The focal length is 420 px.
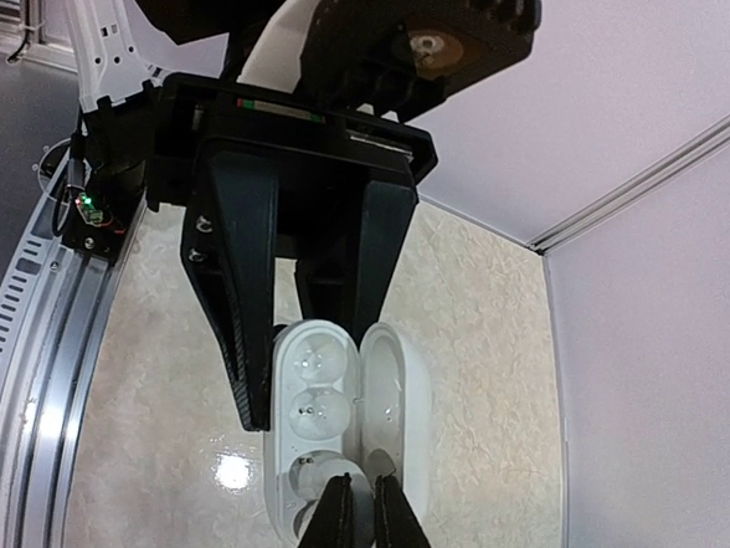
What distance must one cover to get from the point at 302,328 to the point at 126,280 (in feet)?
1.258

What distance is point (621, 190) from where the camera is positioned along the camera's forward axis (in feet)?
2.269

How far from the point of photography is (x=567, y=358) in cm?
72.6

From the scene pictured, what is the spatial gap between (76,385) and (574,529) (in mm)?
762

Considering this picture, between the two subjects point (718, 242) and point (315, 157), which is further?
point (718, 242)

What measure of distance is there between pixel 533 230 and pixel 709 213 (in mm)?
374

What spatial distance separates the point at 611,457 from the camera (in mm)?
577

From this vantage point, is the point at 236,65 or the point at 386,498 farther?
the point at 236,65

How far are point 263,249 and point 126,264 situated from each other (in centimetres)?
38.3

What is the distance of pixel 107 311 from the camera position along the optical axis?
38.4cm

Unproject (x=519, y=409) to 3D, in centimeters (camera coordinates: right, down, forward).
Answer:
(24.7, 21.5, 62.3)

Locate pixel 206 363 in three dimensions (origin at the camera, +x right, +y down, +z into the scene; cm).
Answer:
(-16.7, 9.4, 42.0)

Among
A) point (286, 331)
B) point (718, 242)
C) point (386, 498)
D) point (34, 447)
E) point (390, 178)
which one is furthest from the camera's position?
point (718, 242)

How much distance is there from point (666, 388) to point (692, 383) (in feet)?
0.153

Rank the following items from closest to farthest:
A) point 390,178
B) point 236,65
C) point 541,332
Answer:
point 390,178
point 236,65
point 541,332

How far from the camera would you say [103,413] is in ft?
1.126

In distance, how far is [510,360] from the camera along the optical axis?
2.144 feet

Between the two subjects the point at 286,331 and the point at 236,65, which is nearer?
the point at 286,331

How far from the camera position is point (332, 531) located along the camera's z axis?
68 millimetres

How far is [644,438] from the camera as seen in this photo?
0.536 metres

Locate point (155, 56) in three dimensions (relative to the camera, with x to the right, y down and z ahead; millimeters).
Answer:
(-299, -313, 503)

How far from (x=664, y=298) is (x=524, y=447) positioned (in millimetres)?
338

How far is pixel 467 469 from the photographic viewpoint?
0.528 m
